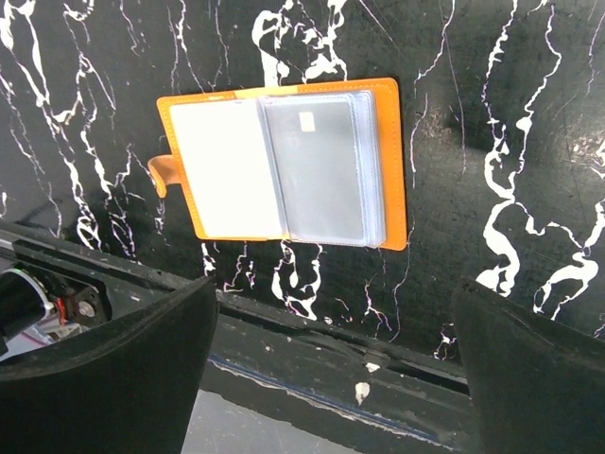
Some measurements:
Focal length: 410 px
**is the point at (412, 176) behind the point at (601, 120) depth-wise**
yep

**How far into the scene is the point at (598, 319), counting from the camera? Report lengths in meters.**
0.225 m

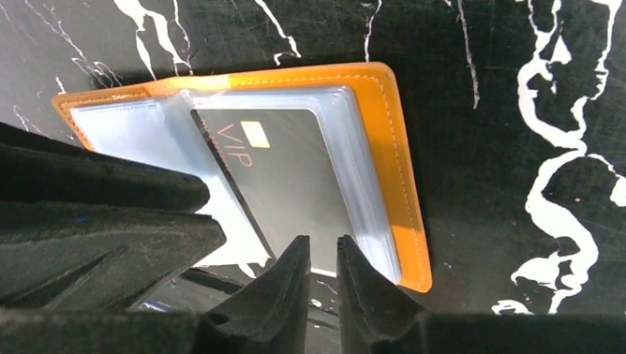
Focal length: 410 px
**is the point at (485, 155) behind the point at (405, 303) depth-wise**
yep

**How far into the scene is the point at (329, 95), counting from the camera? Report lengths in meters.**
0.118 m

